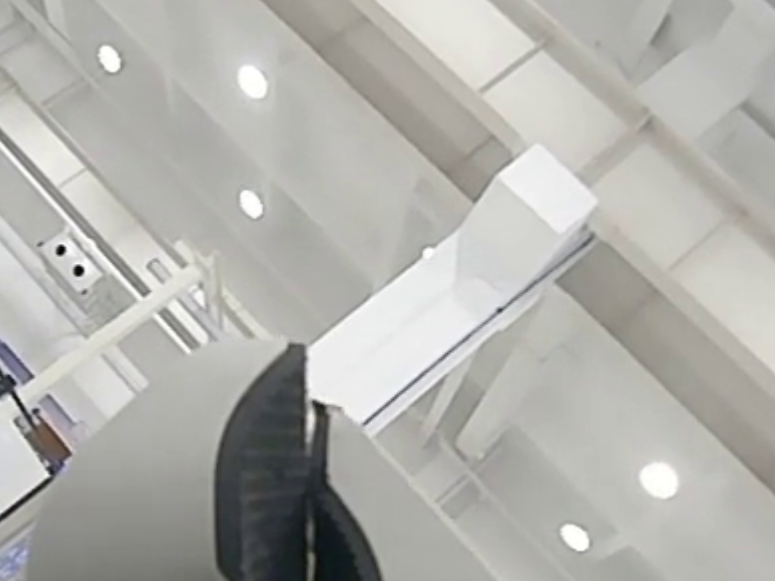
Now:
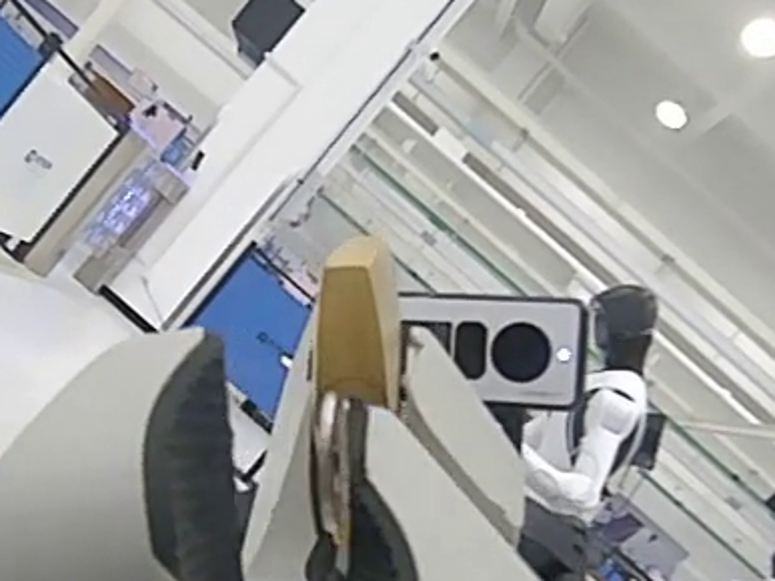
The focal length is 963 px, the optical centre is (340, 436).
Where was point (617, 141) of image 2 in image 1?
[525, 554]
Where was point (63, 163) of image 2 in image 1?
out of view
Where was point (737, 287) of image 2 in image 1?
out of view
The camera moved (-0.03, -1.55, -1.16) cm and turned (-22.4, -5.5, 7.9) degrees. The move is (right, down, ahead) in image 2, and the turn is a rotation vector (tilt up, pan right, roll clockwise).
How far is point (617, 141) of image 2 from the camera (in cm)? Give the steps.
Match in image 1: (525, 554)
Lens distortion: small
With the camera's turn undone = (525, 554) rotated by (22.4, 5.5, -7.9) degrees = (621, 134)
Disparity in y = 134 - 141 = -7 px, too small to triangulate
Estimated depth ≈ 657.6 cm
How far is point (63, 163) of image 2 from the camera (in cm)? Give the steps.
Match in image 1: out of view, so can't triangulate
Estimated depth ≈ 536.4 cm
